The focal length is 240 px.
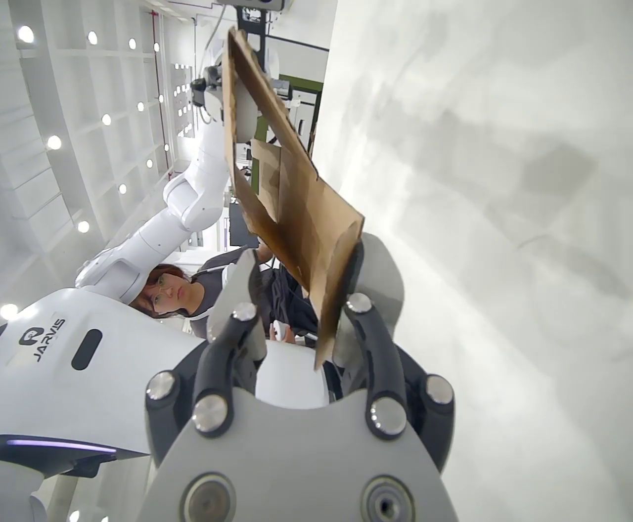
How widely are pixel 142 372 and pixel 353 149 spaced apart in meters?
0.545

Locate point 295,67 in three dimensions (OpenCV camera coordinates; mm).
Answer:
(-106, -1176, 1494)

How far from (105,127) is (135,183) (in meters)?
1.340

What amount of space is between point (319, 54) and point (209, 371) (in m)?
1.901

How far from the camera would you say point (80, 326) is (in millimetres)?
359

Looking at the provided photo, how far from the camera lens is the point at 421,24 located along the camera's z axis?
25.9 cm

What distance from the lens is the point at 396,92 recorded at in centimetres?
31.1

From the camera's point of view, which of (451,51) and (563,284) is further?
(451,51)

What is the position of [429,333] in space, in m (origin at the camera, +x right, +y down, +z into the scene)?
(0.127, 0.093, 0.250)

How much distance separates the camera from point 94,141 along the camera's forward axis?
412.0 centimetres

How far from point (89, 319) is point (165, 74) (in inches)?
307.28

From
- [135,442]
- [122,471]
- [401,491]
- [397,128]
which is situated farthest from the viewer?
[122,471]

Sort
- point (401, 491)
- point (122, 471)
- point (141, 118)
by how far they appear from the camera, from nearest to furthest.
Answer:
point (401, 491), point (122, 471), point (141, 118)

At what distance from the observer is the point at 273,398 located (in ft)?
1.468

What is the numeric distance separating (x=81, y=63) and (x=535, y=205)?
6.249m

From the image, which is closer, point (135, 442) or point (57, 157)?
point (135, 442)

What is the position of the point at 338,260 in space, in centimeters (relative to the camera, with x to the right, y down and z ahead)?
(1.1, 0.5, 9.8)

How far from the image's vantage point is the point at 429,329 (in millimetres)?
250

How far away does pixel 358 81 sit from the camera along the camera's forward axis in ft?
1.381

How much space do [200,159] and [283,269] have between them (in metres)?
0.678

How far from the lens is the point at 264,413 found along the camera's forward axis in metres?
0.059

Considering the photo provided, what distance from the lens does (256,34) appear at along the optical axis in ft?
0.896

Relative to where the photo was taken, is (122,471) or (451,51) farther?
(122,471)
